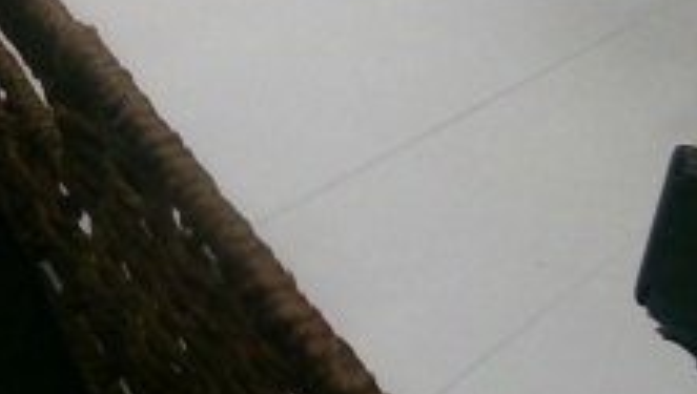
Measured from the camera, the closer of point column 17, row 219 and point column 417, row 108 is point column 17, row 219.
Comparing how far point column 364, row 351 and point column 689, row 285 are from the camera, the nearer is point column 689, row 285.
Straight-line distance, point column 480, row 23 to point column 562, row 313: one hundred seventy-four millimetres.
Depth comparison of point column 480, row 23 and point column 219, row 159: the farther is point column 480, row 23.
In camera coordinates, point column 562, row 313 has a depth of two hundred seventy-eight millimetres.
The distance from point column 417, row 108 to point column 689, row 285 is two hundred fifty millimetres.
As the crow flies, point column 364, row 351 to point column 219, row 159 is one hundred millimetres.
